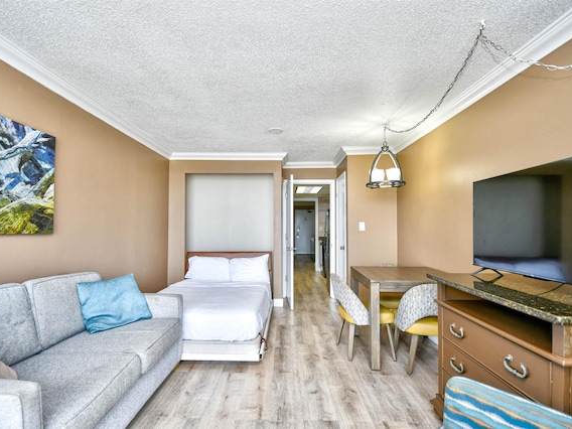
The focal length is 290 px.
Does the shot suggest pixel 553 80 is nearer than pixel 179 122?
Yes

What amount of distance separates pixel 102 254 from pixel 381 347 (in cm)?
306

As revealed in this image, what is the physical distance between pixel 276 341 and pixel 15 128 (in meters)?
2.97

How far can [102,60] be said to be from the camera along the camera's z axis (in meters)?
2.06

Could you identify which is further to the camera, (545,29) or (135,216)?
(135,216)

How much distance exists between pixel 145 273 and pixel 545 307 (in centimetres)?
395

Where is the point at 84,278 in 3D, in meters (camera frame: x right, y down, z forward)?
(-1.64, 0.52, 2.29)

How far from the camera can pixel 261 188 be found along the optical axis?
523cm

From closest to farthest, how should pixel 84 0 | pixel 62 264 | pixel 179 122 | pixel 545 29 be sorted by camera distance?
1. pixel 84 0
2. pixel 545 29
3. pixel 62 264
4. pixel 179 122

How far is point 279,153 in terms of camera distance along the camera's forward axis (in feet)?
15.2

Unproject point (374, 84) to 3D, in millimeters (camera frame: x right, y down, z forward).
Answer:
(732, -1089, 2456)

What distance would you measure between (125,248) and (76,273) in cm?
105

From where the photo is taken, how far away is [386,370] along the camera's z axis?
2.63 meters

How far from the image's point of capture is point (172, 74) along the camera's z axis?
2247 mm

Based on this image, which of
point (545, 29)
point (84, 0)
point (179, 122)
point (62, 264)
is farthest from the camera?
point (179, 122)

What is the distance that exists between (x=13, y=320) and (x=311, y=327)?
9.60ft

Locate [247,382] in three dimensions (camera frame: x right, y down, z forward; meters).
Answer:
(-0.32, 1.38, 2.38)

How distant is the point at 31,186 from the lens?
2108mm

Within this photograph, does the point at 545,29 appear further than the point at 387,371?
No

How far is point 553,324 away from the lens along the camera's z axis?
46.6 inches

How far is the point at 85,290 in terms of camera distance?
7.15 feet

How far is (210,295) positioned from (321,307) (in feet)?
6.85

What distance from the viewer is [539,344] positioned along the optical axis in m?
1.26
